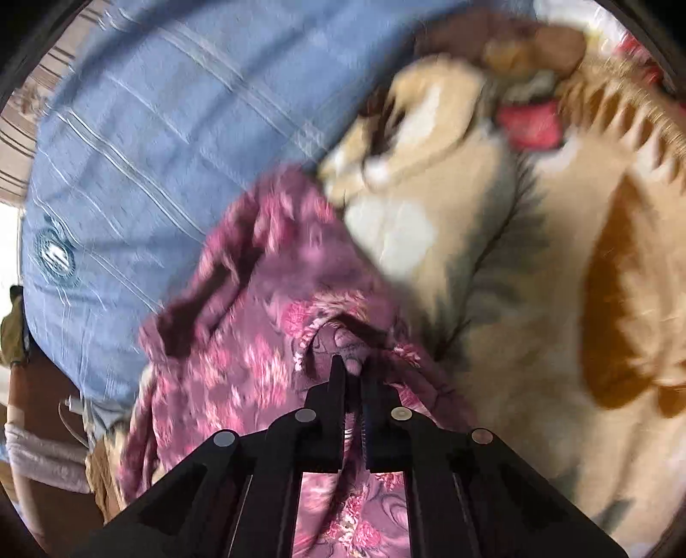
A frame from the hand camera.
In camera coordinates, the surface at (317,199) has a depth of 0.21 m.
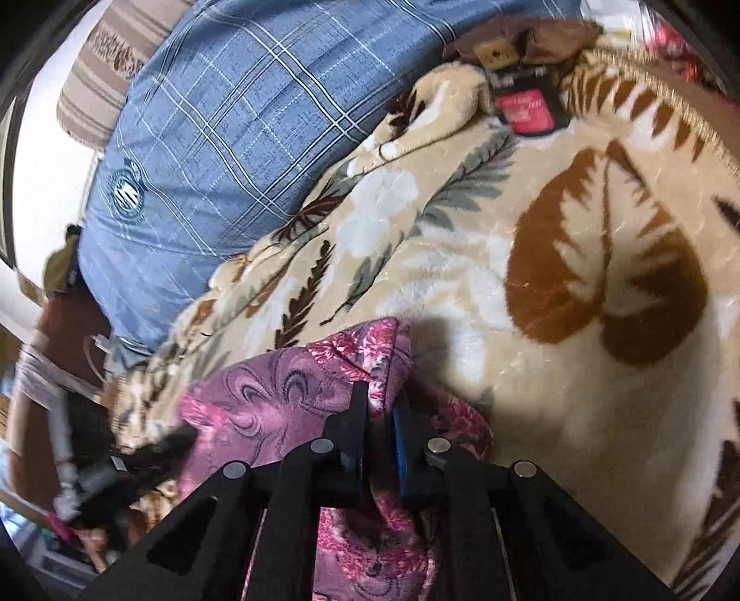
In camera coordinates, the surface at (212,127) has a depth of 0.29 m.
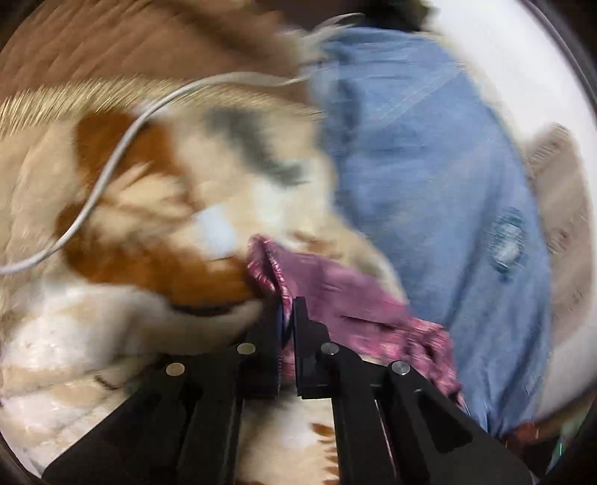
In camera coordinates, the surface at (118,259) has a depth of 0.09 m.
